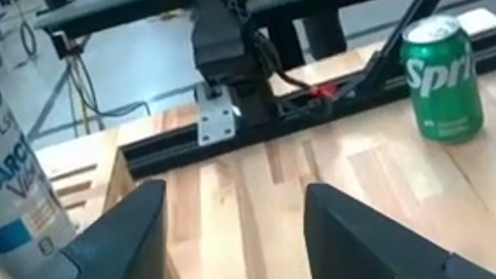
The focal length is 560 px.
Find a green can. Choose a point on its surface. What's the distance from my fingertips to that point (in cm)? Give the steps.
Where the fingertips would meet: at (237, 205), depth ≈ 11.0 cm
Green can: at (436, 52), depth ≈ 54.4 cm
Ahead = object depth - fingertip depth = 54.4 - 11.0 = 43.4 cm
Right of the fingertips ≈ 23.3 cm
Down from the fingertips ≈ -7.2 cm
Straight-line distance = √(ahead² + right² + down²) = √(43.4² + 23.3² + (-7.2)²) = 49.8 cm
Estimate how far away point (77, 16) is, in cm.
113.9
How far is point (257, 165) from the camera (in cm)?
68.6
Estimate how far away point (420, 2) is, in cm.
65.0
